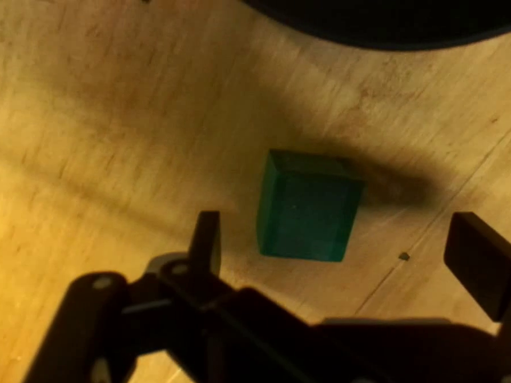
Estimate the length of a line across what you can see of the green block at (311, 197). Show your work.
Physical size ≈ 4.1 cm
Edges: (301, 258), (318, 155)
Apparent size = √((318 - 301)² + (258 - 155)²) = 104 px
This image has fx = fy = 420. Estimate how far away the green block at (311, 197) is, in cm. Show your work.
Depth = focal length × physical size / apparent size = 420 × 4.1 / 104 = 16.6 cm
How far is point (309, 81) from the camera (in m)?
0.161
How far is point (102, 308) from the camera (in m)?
0.096
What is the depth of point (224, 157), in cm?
17.0
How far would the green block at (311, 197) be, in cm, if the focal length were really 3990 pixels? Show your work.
Depth = focal length × physical size / apparent size = 3990 × 4.1 / 104 = 157.3 cm
